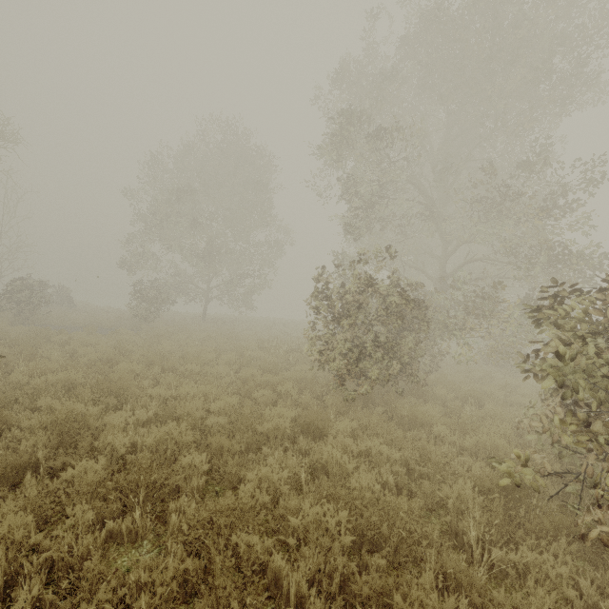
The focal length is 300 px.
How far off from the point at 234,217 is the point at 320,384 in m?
18.3

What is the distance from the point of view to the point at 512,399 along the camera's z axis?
9.21 meters

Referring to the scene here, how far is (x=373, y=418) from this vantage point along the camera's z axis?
19.5 ft

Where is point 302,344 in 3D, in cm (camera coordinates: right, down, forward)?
(-12, 203, 1525)

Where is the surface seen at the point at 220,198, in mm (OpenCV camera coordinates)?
(-6396, -8058, 23125)

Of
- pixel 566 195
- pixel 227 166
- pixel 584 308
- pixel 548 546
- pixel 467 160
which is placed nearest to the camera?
pixel 548 546

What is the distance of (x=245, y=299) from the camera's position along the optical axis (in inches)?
1062

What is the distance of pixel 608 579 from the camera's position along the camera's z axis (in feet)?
10.00

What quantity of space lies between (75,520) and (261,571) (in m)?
2.06

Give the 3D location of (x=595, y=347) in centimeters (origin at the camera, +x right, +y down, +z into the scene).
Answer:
(373, 56, 390)

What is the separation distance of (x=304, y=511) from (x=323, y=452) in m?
1.36

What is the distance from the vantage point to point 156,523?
366 cm

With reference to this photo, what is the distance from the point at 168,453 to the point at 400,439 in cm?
383

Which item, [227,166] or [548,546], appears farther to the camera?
[227,166]

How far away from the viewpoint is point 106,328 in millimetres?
19266

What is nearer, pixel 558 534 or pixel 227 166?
pixel 558 534

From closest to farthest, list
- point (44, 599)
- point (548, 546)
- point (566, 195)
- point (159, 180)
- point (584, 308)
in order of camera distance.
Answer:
point (44, 599)
point (548, 546)
point (584, 308)
point (566, 195)
point (159, 180)

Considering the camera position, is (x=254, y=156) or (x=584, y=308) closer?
(x=584, y=308)

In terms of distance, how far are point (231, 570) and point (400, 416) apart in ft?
17.1

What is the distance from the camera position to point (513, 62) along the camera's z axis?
37.1 feet

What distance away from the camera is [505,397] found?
391 inches

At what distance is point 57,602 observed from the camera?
2562mm

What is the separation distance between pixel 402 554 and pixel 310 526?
113cm
